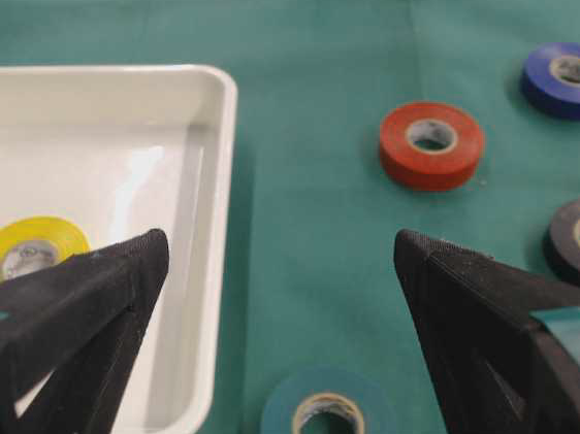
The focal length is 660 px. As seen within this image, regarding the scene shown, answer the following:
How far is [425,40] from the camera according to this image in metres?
0.591

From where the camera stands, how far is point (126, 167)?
494mm

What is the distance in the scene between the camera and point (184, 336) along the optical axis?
0.401 m

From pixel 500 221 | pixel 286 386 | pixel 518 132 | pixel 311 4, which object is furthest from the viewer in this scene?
pixel 311 4

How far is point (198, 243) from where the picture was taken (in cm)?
44.0

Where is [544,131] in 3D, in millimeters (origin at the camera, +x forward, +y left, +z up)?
(517, -196, 66)

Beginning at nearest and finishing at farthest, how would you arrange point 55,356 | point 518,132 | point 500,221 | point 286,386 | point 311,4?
point 55,356, point 286,386, point 500,221, point 518,132, point 311,4

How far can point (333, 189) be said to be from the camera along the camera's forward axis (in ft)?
1.576

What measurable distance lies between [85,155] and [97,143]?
0.048 ft

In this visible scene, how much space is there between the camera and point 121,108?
1.694ft

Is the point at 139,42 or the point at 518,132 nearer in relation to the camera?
the point at 518,132

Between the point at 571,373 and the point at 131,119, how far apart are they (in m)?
0.471

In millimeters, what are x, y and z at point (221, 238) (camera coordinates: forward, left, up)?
(400, 41, -13)

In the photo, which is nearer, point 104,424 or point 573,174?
point 104,424

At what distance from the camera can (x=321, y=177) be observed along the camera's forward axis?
48.8 centimetres

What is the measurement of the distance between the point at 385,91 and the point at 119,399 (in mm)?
448

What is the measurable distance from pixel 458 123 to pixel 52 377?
41.4 centimetres

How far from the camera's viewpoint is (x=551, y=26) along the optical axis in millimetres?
603

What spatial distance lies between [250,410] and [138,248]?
0.249m

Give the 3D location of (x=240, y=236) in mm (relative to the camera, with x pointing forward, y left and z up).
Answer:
(453, 33, -13)

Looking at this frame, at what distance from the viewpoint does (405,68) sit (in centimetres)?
56.7

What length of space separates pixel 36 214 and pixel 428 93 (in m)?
0.320

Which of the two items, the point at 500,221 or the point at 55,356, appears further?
the point at 500,221
